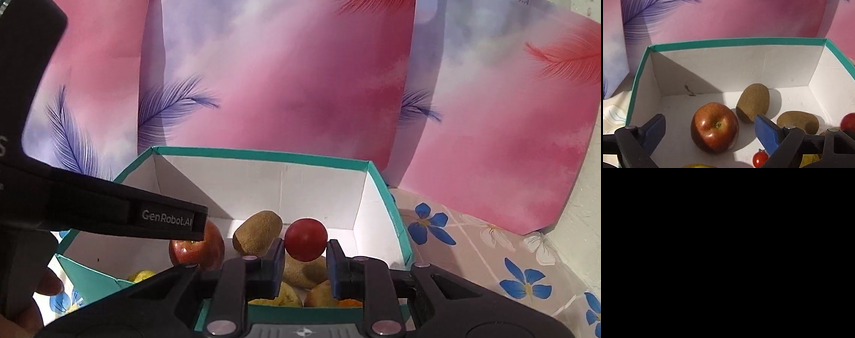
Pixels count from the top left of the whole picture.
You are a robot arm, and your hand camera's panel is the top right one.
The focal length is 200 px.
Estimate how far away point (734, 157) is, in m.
0.253
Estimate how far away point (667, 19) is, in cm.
31.2
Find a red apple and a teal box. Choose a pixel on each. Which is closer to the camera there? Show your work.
Red apple: at (714, 128), depth: about 23.8 cm
Teal box: at (735, 41), depth: about 28.0 cm
Comparison: 23.8 < 28.0
Closer: red apple
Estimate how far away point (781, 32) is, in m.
0.350
